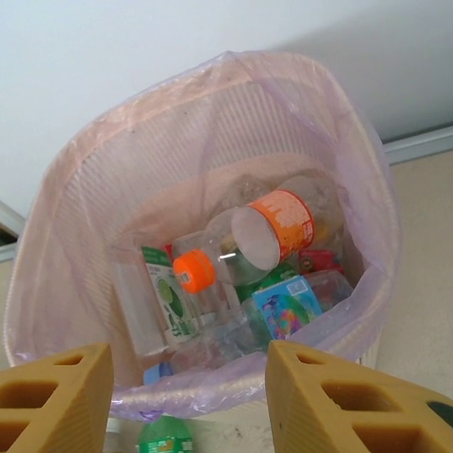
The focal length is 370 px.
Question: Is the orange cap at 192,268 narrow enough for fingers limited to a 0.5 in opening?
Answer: no

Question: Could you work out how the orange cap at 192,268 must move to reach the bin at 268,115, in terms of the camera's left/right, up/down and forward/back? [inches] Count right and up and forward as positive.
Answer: [2.6, 5.0, 1.8]

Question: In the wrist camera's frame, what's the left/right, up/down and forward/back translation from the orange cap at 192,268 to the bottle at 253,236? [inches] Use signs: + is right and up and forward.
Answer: [1.9, 0.9, 1.0]

